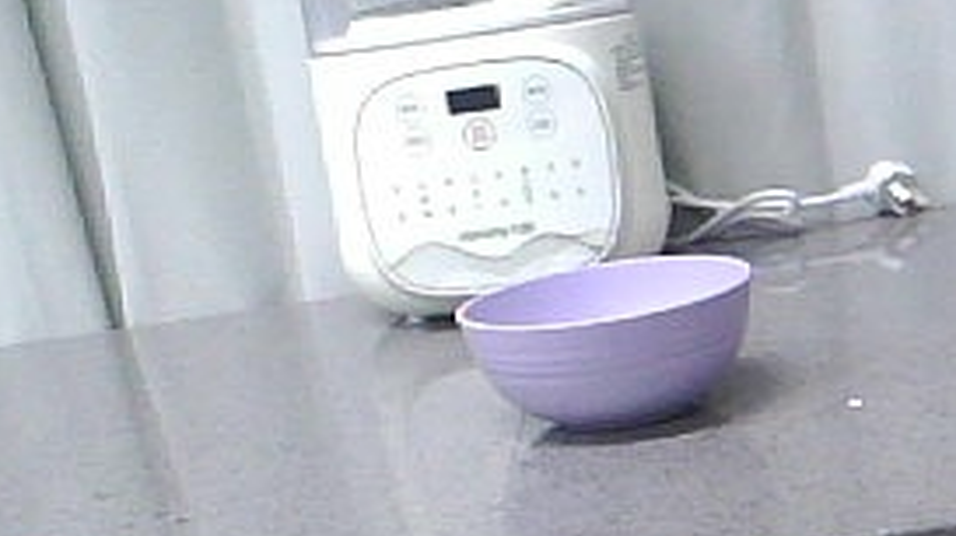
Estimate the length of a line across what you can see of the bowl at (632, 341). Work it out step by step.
Physical size ≈ 11.5 cm
Edges: (486, 371), (747, 318)
Size in pixels = √((747 − 486)² + (371 − 318)²) = 266 px
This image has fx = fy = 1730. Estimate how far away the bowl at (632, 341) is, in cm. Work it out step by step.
Depth = focal length × physical size / size in pixels = 1730 × 11.5 / 266 = 74.8 cm
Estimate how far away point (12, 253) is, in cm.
118.9
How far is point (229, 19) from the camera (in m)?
1.174
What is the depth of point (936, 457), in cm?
66.2
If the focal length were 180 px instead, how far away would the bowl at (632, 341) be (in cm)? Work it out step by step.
Depth = focal length × physical size / size in pixels = 180 × 11.5 / 266 = 7.8 cm
